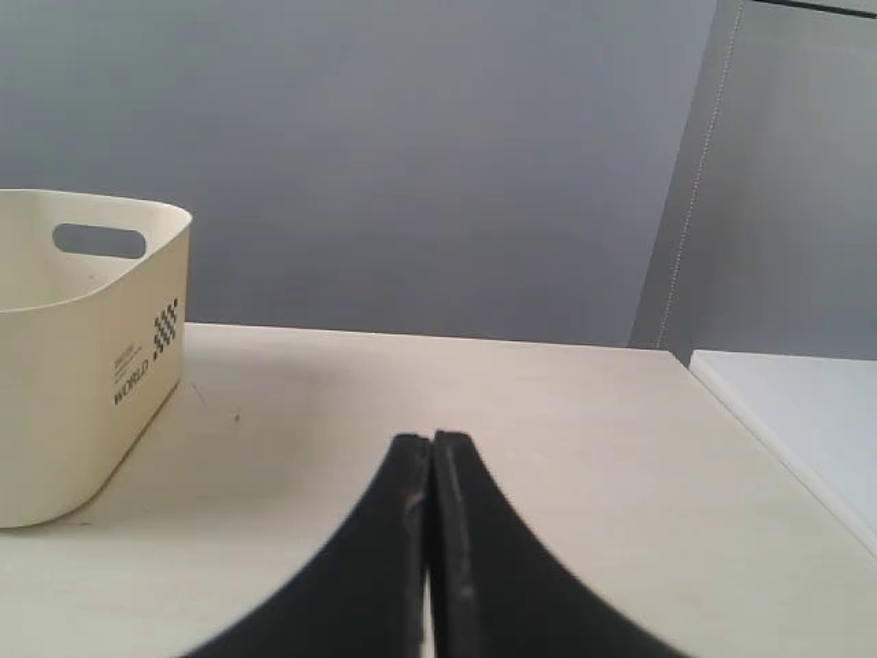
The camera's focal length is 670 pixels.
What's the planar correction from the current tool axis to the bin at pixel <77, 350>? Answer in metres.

0.19 m to the left; 0.08 m down

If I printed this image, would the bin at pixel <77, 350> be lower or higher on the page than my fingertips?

higher

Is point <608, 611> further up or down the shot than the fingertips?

down

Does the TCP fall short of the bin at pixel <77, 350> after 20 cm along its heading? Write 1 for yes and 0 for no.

1

